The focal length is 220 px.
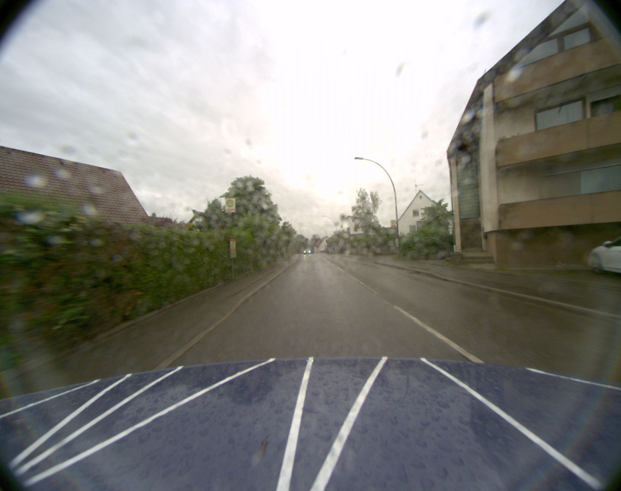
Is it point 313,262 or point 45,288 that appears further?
point 313,262

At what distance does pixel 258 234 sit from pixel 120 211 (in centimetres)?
977

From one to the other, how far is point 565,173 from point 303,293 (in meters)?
11.7

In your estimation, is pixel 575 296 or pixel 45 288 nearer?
pixel 45 288

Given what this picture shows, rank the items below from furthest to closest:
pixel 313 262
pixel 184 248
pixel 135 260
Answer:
1. pixel 313 262
2. pixel 184 248
3. pixel 135 260

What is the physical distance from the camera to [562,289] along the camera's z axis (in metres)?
6.43

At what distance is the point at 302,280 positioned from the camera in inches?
436

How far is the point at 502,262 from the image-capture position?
1006cm

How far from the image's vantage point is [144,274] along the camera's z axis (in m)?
4.64

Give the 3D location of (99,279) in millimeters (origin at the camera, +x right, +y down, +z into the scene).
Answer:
(-3536, 520, 3634)

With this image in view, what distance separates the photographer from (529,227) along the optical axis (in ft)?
28.7

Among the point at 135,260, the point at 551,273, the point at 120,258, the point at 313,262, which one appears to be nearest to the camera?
the point at 120,258

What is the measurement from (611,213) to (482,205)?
7.09 m

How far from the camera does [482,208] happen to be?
47.3 ft

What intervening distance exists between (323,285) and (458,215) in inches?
471

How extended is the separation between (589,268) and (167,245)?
1335 cm

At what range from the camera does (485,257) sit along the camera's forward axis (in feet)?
39.4

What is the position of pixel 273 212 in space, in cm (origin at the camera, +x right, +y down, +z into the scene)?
(-516, -490, 2985)

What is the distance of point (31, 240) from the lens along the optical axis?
2.88 m

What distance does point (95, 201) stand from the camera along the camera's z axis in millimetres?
14639

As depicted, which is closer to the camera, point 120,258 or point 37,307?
point 37,307

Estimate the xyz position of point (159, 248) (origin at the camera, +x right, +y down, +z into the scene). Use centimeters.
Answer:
(-355, 1, 509)

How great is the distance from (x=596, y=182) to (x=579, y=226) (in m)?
2.30
